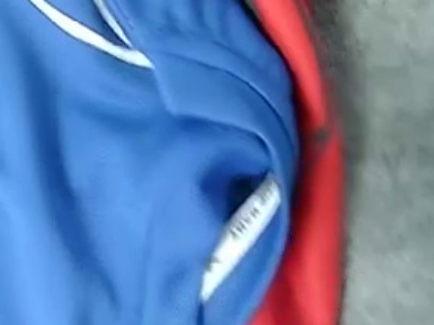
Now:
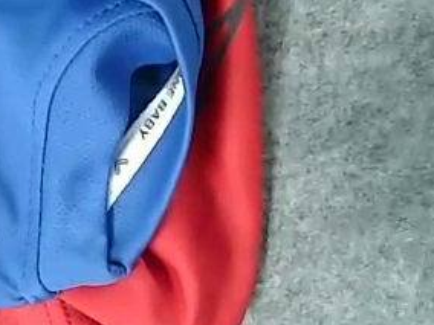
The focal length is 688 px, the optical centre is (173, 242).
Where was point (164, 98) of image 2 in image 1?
[255, 205]
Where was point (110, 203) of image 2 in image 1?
[203, 298]
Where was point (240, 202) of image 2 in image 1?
[318, 298]
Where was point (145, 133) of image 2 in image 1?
[237, 235]
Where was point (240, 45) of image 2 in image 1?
[327, 160]
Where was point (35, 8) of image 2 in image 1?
[148, 125]
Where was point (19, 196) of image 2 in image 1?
[120, 288]
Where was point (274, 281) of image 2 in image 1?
out of view
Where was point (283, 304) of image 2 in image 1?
out of view
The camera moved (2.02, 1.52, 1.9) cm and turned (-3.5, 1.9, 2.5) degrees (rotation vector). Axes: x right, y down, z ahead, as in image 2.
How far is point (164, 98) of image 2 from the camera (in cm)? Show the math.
In image 1: (255, 205)
Lens distortion: small
Without the rotation = (255, 205) rotated by (3.5, -1.9, -2.5) degrees = (230, 160)
Disparity in x = 230 - 164 = 66 px
Pixels from centre = 230 - 173 = 57 px
Depth = (focal length × move right - pixels from centre × move ahead) / disparity = (688 × 2.02 - 57 × 1.9) / 66 = (1389.76 - 108.3) / 66 = 1281.46 / 66 = 19.4 cm
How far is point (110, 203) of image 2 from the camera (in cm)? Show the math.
In image 1: (203, 298)
Lens distortion: small
Without the rotation = (203, 298) rotated by (3.5, -1.9, -2.5) degrees = (182, 255)
Disparity in x = 182 - 110 = 72 px
Pixels from centre = 182 - 173 = 9 px
Depth = (focal length × move right - pixels from centre × move ahead) / disparity = (688 × 2.02 - 9 × 1.9) / 72 = (1389.76 - 17.1) / 72 = 1372.66 / 72 = 19.1 cm
